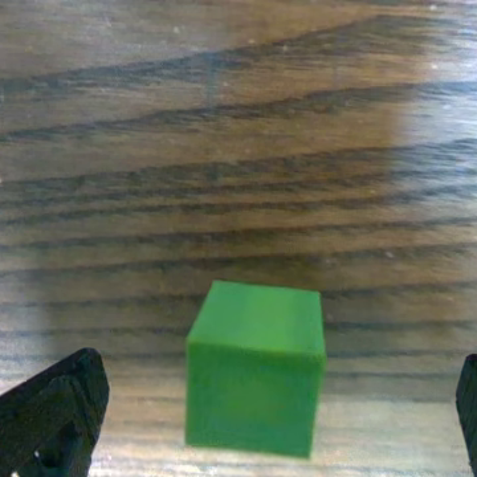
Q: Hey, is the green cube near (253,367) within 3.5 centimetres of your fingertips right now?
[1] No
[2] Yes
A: 2
